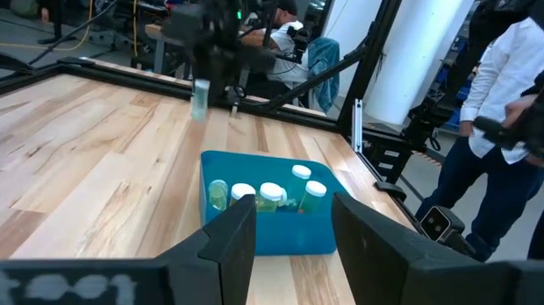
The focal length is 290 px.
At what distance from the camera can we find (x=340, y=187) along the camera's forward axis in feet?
1.28

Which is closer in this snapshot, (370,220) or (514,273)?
(514,273)

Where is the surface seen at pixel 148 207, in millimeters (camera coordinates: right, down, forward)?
(-156, 69, 356)

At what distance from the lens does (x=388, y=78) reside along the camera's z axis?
3835mm

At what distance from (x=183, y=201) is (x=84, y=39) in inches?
181.79

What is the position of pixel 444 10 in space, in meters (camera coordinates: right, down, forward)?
(2.074, -1.704, 3.414)

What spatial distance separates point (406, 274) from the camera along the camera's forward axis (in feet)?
0.19

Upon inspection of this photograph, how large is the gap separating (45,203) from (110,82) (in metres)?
0.49

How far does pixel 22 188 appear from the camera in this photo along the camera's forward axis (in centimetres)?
32.7

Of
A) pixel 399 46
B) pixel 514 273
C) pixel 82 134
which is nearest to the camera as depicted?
pixel 514 273

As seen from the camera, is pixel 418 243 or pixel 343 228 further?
pixel 343 228

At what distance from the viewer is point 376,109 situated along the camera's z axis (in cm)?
397.8

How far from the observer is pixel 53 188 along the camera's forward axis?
34.0 centimetres

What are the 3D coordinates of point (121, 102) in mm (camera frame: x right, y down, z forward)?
(-333, -109, 626)

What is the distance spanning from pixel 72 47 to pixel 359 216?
14.444 ft

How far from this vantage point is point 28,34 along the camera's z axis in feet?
11.83

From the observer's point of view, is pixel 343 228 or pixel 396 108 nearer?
pixel 343 228

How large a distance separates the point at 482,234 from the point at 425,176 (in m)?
1.52

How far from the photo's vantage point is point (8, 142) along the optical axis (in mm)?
396

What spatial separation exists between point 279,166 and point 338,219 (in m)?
0.32

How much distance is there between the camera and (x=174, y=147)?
50.7cm

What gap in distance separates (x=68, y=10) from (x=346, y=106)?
187.92 inches

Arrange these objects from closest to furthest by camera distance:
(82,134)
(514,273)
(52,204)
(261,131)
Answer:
(514,273) → (52,204) → (82,134) → (261,131)
